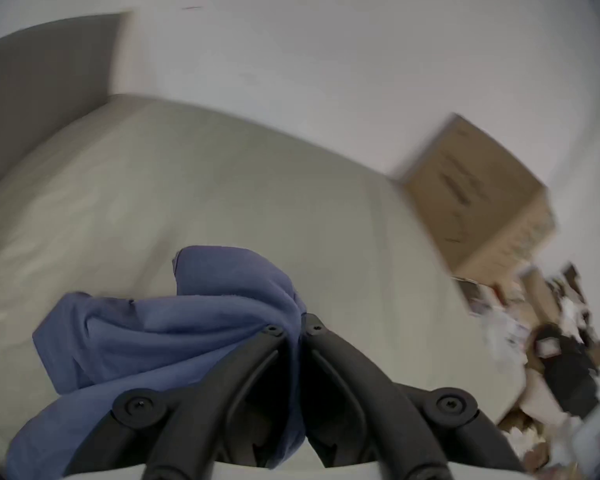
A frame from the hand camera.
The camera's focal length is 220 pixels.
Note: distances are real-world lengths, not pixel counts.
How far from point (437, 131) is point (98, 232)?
131.5 centimeters

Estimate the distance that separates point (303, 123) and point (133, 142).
65.2 centimeters

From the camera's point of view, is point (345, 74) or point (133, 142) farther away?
point (345, 74)

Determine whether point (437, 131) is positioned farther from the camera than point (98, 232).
yes

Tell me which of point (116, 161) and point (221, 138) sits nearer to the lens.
point (116, 161)

